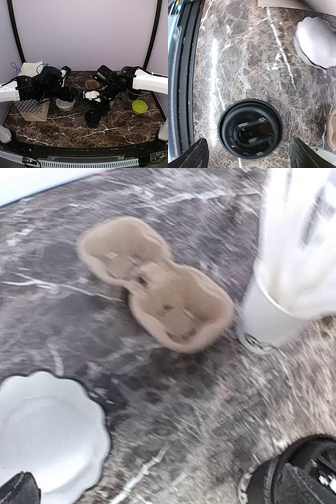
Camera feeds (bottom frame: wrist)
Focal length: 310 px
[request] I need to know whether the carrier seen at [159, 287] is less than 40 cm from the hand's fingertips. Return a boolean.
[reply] True
